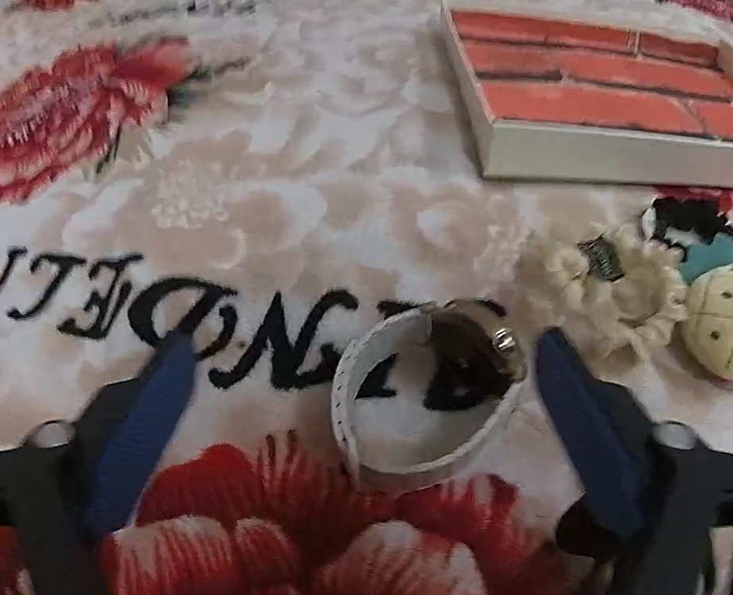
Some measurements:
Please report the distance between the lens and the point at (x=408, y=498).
about 15.9 centimetres
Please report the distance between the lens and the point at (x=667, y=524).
about 5.8 centimetres
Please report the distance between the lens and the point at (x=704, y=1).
about 57.0 centimetres
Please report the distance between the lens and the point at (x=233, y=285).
about 22.1 centimetres
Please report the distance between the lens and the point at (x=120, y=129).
about 30.7 centimetres
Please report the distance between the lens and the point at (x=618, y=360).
about 19.1 centimetres
